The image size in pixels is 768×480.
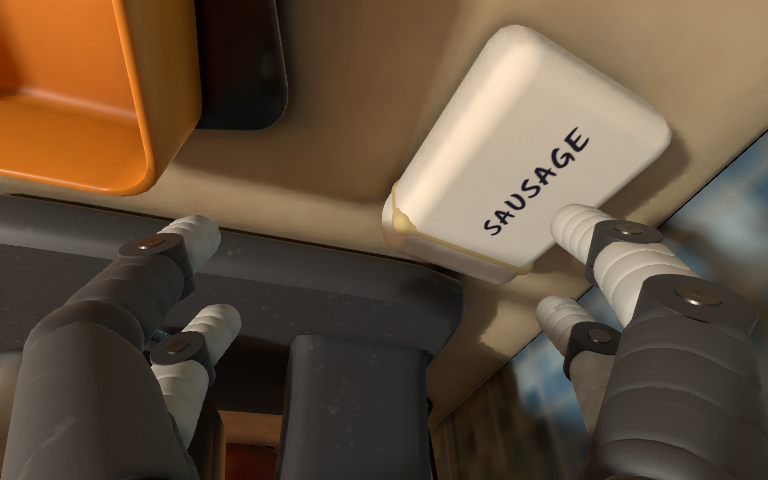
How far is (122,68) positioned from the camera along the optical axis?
0.471ft

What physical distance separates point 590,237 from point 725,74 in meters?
0.139

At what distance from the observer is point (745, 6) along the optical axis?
0.493 ft

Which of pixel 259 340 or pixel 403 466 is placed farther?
pixel 259 340

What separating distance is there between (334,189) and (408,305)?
0.292 feet

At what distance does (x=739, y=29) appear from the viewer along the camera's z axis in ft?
0.513

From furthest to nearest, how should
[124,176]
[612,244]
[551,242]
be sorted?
[551,242] → [124,176] → [612,244]

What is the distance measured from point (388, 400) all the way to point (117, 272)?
0.206 metres

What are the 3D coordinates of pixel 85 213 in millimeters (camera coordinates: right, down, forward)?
(-170, -15, 209)

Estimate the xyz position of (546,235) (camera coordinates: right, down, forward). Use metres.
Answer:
(0.084, -0.002, 0.189)

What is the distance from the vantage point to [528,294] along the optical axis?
0.966 feet

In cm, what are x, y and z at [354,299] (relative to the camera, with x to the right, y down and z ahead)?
(-1.9, 3.8, 23.5)

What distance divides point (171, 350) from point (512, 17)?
17.9cm

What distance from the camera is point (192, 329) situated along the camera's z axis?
127 millimetres

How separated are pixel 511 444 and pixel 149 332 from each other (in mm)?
366

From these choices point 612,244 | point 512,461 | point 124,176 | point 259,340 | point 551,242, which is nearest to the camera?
point 612,244

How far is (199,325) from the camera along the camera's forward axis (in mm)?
128

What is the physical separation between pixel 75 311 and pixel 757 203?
28.3 cm

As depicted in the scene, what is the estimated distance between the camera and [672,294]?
71 millimetres

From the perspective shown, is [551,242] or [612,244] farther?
[551,242]

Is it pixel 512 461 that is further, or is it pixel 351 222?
pixel 512 461

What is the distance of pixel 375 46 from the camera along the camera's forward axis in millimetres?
160

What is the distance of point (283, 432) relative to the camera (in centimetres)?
23.5
